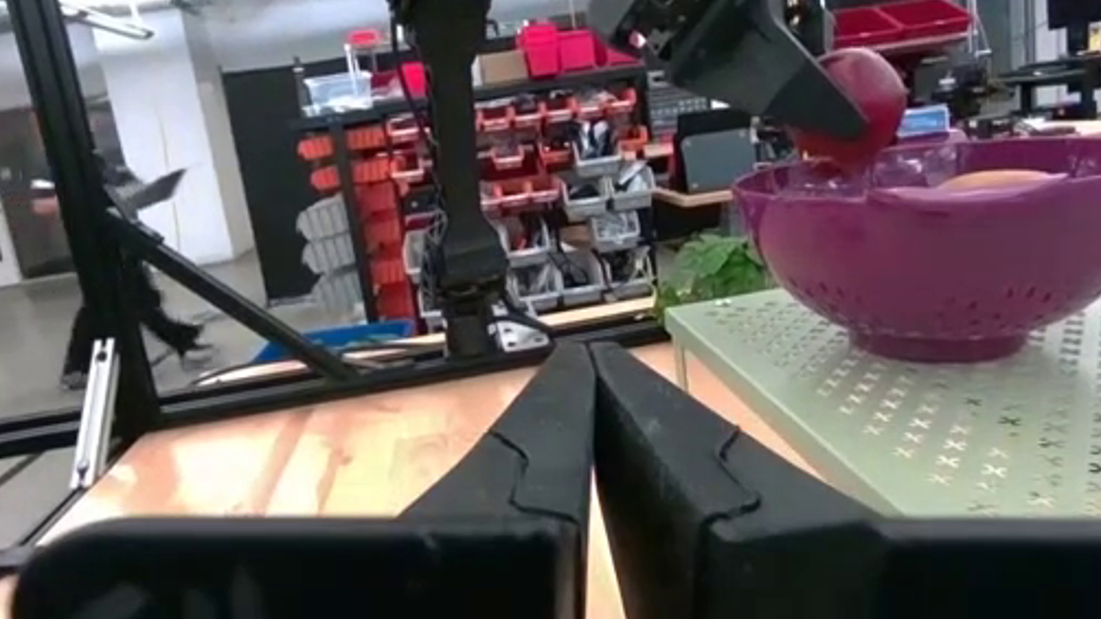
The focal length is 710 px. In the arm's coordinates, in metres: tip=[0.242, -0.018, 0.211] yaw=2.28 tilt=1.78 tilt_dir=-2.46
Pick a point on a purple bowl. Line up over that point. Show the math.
Purple bowl: at (941, 271)
Spot straight below the gripper: below the picture
Error right in the picture ≈ 0.124 m
Error up in the picture ≈ 0.120 m
Picture right, in the arm's axes = (cos(yaw), sin(yaw)) = (cos(2.28), sin(2.28)) = (-0.651, 0.759)
Picture up, in the arm's axes = (-sin(yaw), cos(yaw)) = (-0.759, -0.651)
Move = error right * picture right + error up * picture up = 0.124 * (-0.651, 0.759) + 0.120 * (-0.759, -0.651) = (-0.172, 0.016) m
Goal = tip + move = (0.242, -0.018) + (-0.172, 0.016) = (0.070, -0.002) m
Distance to move = sqrt((-0.172)^2 + 0.016^2) = 0.173 m
Lined up already (within 0.02 m)? 0.173 >= 0.02, so no
